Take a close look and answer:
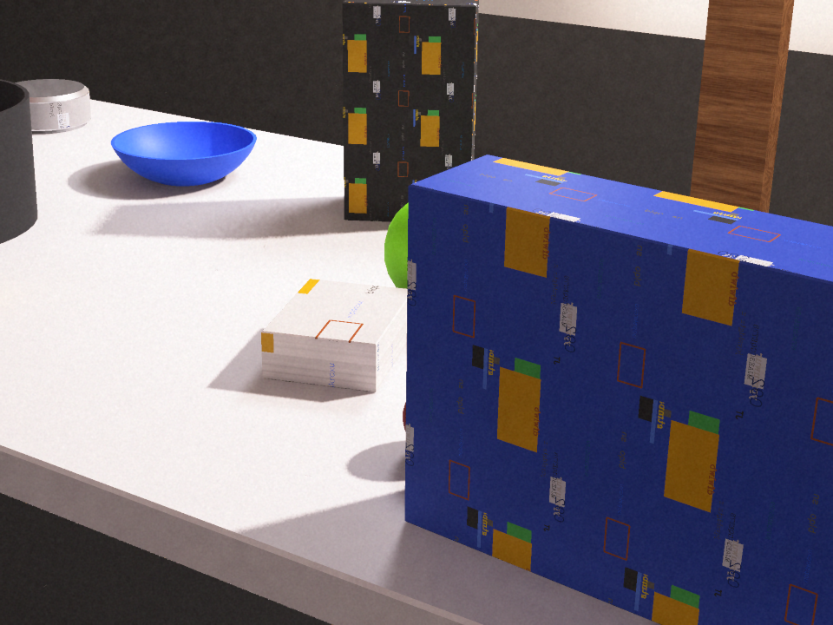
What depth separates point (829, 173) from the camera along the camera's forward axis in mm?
3549

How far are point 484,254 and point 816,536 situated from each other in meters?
0.170

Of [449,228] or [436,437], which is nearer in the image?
[449,228]

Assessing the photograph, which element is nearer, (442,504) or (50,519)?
(442,504)

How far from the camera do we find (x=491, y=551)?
59.4 cm

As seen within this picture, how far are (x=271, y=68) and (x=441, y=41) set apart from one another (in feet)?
12.418

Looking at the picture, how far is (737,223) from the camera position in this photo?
1.693 feet

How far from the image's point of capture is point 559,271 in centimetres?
52.5

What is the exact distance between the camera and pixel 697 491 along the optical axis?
1.700ft

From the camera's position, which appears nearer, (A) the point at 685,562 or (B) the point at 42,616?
(A) the point at 685,562

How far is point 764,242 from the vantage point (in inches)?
19.52

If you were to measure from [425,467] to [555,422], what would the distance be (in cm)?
7.9

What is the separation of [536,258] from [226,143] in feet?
2.214

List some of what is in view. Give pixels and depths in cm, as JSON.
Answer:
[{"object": "bowl", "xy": [184, 147], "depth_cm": 116.3}]

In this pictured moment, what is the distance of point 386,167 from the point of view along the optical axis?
3.302ft

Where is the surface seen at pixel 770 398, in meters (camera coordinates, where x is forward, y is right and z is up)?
(0.486, 0.130, -0.031)

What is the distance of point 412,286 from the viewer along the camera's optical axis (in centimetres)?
57.4

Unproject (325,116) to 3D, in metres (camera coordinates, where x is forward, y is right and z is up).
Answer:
(4.035, -0.276, 0.596)
